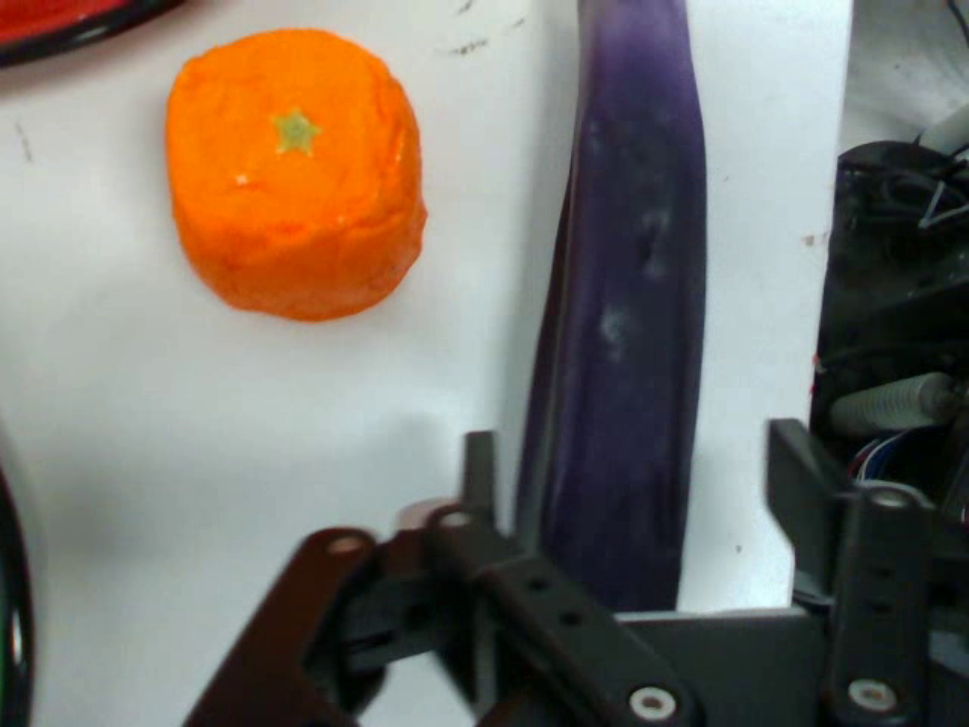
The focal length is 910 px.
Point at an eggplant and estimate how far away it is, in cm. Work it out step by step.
Position in the image: (630, 303)
Opposite edges: (548, 296), (704, 311)
Span in the image = sqrt((704 - 548)^2 + (311 - 296)^2) = 157 px
Physical span ≈ 3.8 cm
Depth = focal length * physical span / span in the image = 910 * 3.8 / 157 = 22.0 cm
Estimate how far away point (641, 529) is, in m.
0.211
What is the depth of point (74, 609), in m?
0.217
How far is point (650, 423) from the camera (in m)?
0.209
